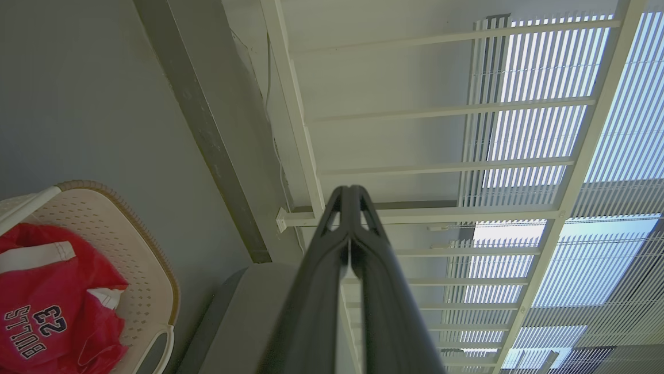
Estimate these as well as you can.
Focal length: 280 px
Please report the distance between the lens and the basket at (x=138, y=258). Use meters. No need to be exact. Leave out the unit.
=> 0.45
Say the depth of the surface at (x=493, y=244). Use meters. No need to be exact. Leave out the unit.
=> 1.09
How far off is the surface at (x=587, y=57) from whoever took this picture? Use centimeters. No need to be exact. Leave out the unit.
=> 74
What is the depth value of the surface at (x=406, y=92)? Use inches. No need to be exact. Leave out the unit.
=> 38
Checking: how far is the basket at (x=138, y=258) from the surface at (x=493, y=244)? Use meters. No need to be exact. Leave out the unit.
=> 1.15
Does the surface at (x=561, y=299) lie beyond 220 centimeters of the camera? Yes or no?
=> No.
